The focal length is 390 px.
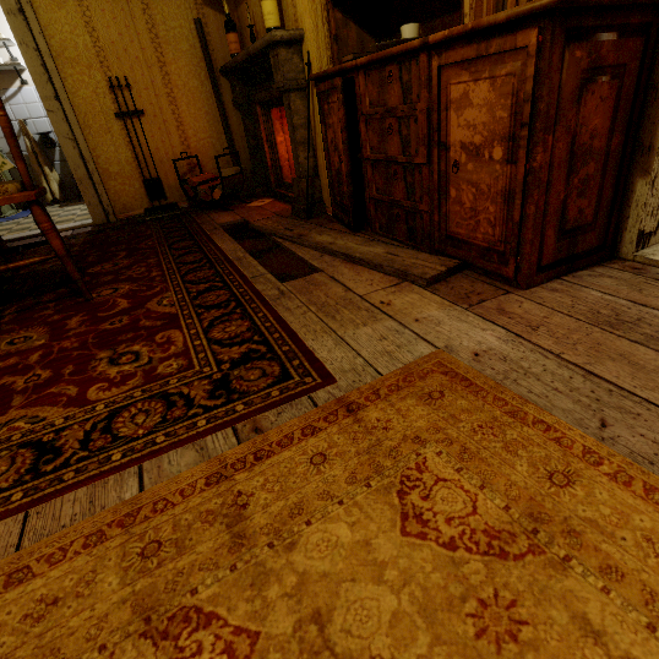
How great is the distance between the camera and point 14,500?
984 millimetres

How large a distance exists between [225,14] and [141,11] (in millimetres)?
752

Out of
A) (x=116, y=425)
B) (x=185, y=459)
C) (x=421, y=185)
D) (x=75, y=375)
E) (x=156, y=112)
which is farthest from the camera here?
(x=156, y=112)

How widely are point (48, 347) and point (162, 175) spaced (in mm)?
2993

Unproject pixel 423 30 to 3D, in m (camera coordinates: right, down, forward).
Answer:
(0.55, -1.76, 2.25)

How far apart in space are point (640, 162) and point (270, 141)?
328 cm

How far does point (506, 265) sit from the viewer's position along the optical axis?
63.8 inches

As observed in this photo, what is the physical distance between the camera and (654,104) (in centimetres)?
142

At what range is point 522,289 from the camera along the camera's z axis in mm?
1582

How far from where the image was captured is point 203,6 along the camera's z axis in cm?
371

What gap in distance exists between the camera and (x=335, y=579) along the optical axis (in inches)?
27.5

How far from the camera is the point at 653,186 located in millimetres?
1541

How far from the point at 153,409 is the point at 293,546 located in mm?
670

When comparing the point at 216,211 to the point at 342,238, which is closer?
the point at 342,238

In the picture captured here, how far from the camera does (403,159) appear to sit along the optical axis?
1995mm

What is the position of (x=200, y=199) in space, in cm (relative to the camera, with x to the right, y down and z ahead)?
(-129, -132, 400)

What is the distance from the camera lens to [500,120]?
1422 millimetres

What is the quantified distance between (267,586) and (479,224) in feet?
5.07

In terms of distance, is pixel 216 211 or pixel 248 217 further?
pixel 216 211

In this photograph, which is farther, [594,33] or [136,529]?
[594,33]

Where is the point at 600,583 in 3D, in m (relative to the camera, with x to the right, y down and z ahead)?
(0.44, 0.41, 0.62)

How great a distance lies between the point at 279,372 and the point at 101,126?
12.4 feet

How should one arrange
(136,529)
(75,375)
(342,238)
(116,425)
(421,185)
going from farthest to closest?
1. (342,238)
2. (421,185)
3. (75,375)
4. (116,425)
5. (136,529)
